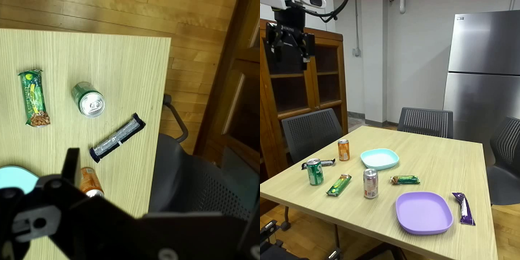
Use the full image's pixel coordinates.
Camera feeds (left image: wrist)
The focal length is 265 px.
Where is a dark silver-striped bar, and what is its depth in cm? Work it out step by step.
Location: (118, 138)
Edges: (92, 157), (140, 119)
Size in pixels = √((140 − 92)² + (157 − 119)²) = 61 px
Real size ≈ 15.8 cm
Distance = focal length × real size / size in pixels = 265 × 15.8 / 61 = 68.6 cm
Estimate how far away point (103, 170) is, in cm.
72.0
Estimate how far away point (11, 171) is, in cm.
65.7
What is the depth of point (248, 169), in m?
0.131
